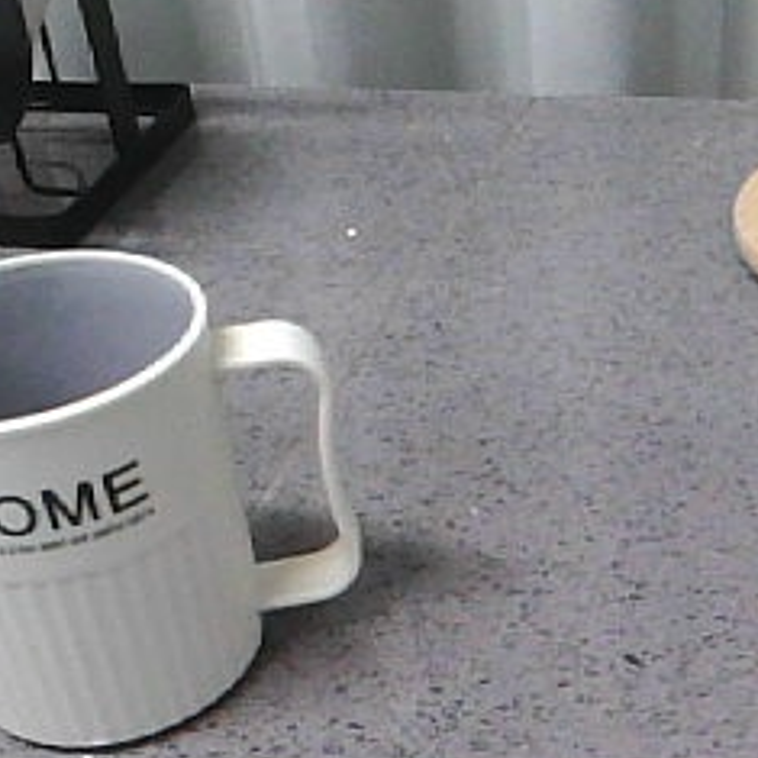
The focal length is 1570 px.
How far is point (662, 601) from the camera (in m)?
0.415
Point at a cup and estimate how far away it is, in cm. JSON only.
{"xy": [66, 369], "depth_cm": 39.1}
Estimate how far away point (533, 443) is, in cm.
48.0
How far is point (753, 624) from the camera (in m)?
0.404
